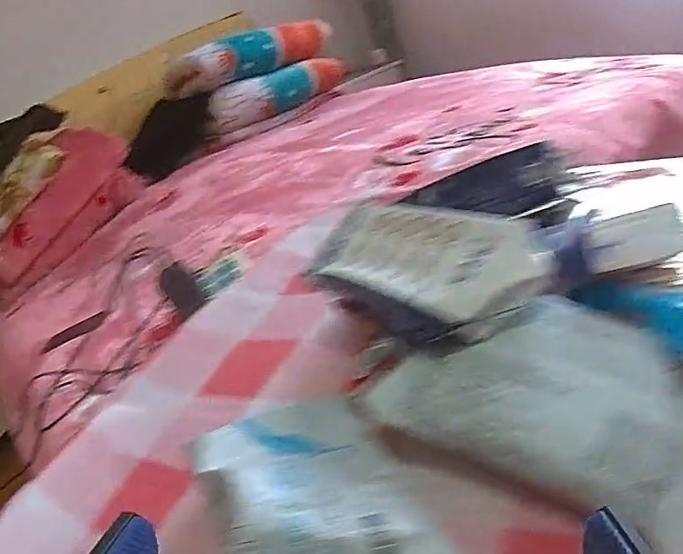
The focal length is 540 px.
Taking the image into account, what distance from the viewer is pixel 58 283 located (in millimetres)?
1324

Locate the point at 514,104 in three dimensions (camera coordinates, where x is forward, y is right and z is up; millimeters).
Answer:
(1093, 368, 389)

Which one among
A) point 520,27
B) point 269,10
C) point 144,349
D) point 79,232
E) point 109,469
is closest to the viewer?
point 109,469

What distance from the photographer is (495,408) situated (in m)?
0.18

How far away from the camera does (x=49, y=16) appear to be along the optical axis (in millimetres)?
1916

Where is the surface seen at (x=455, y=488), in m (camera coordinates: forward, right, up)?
(0.193, 0.044, -0.081)

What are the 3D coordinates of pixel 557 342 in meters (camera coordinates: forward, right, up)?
(0.197, 0.084, -0.024)

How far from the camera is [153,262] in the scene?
1.05 m

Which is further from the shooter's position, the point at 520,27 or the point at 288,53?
the point at 520,27

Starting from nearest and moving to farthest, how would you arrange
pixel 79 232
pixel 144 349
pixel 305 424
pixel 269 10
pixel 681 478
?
pixel 681 478, pixel 305 424, pixel 144 349, pixel 79 232, pixel 269 10

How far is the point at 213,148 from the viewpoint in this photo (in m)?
2.06

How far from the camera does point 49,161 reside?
1498 millimetres

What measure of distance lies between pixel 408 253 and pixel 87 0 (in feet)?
8.18

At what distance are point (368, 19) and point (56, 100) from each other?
178.1cm

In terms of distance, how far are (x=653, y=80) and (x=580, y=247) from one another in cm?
106.9

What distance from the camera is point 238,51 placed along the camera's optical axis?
199.4 cm

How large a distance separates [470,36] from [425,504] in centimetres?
286.7

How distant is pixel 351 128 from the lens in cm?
143.1

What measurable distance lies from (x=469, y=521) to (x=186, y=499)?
146mm

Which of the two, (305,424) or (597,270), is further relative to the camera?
(305,424)

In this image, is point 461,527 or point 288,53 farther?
point 288,53

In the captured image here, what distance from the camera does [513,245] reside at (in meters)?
0.21

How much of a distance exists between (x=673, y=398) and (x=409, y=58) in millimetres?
3090
